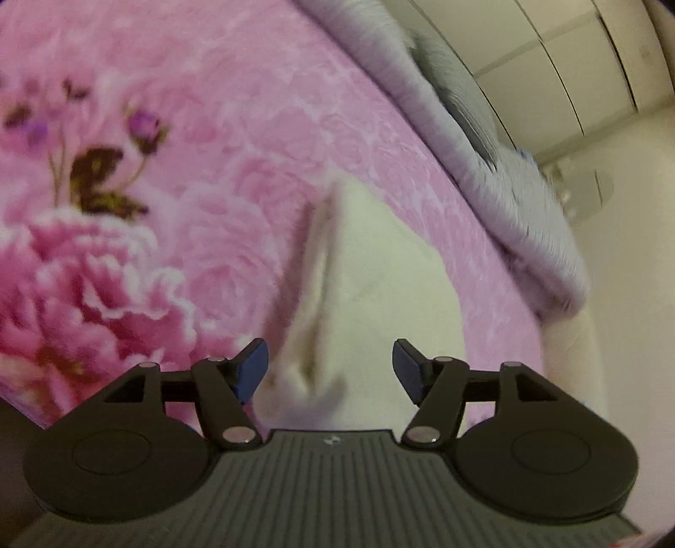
**Guess how far the spot at (433, 10) is from the lens. No need to be exact.**
approximately 140 centimetres

**Guess how far the floral blanket located at (169, 190) is from the lens. No need to be exact.**
approximately 20 centimetres

**Guess how far the spot at (146, 267) is from the lens. No need to be exact.**
approximately 17 centimetres

**Guess how far the spot at (592, 189) is from the lens. No need to be exact.**
approximately 148 centimetres

**Guess how far the spot at (120, 440) is from the lens. No need to be exact.**
approximately 5 centimetres

**Guess how far the spot at (172, 286) is from the lens. No need to be exact.**
approximately 18 centimetres

